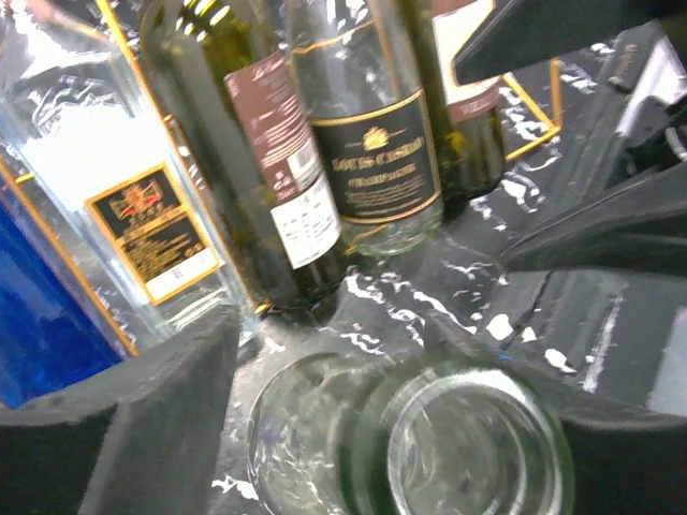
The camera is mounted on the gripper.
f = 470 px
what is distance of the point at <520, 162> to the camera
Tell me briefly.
It's about 45.6 cm away.
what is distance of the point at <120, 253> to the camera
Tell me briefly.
It's about 24.4 cm away.
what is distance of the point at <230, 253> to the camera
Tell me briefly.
It's about 29.1 cm away.
